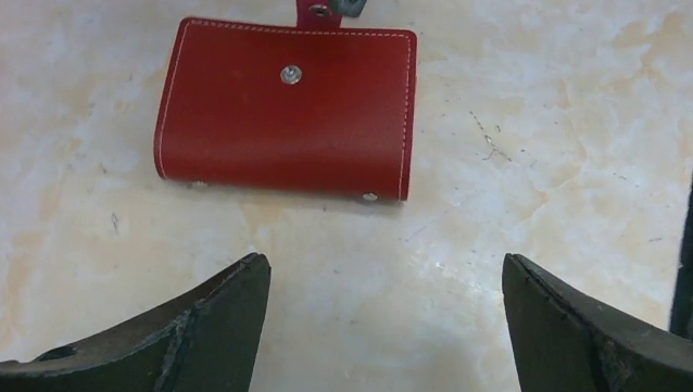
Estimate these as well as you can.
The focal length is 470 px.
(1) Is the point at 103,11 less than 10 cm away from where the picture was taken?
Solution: no
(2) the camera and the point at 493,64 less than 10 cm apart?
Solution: no
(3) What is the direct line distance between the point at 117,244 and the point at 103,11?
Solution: about 13.8 cm
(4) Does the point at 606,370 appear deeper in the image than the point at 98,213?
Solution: no
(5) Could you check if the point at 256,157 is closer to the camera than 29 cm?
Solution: yes
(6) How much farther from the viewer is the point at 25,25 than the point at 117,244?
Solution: about 5.6 cm
